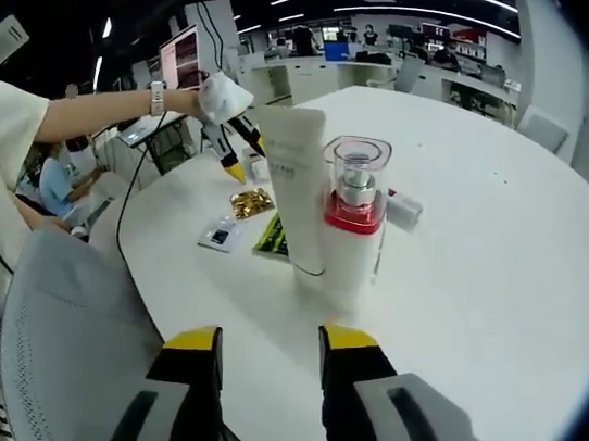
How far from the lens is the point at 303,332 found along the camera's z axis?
21.0cm

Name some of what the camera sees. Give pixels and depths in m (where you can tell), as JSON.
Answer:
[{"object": "tall white tube", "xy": [297, 176], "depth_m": 0.157}, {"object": "grey chair", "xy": [59, 335]}, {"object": "red-collared bottle", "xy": [355, 221], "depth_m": 0.139}]

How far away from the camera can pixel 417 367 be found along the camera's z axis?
0.162 meters

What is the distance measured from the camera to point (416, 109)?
668 mm

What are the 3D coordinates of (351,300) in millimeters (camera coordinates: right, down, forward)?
(55, 75, 205)

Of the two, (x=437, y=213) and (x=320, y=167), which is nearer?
(x=320, y=167)

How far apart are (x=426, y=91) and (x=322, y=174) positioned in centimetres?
222.7

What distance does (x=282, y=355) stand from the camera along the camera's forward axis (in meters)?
0.194

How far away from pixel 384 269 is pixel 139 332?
0.325 metres

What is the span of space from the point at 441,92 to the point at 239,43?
3632mm

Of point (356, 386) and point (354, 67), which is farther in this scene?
point (354, 67)

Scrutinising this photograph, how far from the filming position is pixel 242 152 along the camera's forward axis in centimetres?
52.7

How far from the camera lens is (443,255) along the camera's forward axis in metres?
0.249

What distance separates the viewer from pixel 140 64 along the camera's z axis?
317.1cm

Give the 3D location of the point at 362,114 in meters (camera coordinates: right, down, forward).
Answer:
(0.216, -0.327, 0.638)

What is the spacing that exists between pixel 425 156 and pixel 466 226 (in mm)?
208

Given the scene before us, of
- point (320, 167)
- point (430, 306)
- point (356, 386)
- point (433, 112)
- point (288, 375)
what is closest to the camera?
point (356, 386)

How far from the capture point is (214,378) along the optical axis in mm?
69
